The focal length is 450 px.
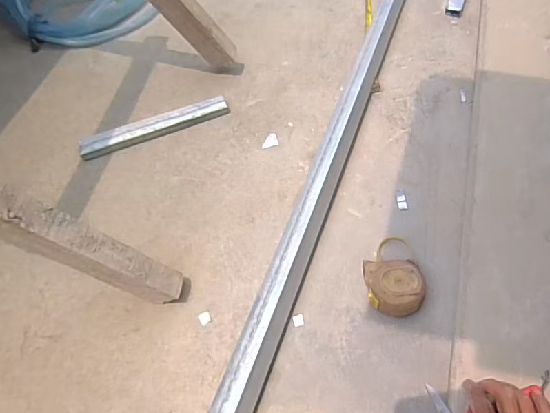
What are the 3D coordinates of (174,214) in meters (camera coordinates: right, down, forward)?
(-0.154, 0.013, 0.750)

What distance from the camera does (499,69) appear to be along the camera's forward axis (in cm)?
84.5

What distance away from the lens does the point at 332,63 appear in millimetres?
933

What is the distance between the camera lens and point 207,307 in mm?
645

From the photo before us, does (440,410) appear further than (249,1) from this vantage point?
No

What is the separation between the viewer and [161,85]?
0.946m

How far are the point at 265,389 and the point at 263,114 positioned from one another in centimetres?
50.4

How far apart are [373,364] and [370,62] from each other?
554 millimetres

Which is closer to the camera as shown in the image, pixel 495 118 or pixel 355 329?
pixel 355 329

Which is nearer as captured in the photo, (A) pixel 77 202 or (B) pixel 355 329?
(B) pixel 355 329

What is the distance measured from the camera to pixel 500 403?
44.4cm

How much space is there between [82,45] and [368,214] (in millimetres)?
779

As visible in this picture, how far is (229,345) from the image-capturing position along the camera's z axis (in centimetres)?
61.1

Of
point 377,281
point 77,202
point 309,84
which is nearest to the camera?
point 377,281

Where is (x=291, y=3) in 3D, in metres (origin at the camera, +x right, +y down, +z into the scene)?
(0.047, -0.493, 1.094)

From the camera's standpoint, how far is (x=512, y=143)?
2.342 ft

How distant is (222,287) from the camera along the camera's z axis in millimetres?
659

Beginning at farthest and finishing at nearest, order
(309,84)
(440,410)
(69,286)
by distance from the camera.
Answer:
1. (309,84)
2. (69,286)
3. (440,410)

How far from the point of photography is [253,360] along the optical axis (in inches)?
21.57

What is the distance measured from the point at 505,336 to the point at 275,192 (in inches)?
15.99

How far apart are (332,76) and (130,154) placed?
41.4 centimetres

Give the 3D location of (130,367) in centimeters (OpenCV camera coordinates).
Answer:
(-18.1, 20.8, 61.7)

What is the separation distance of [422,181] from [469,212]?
98 mm
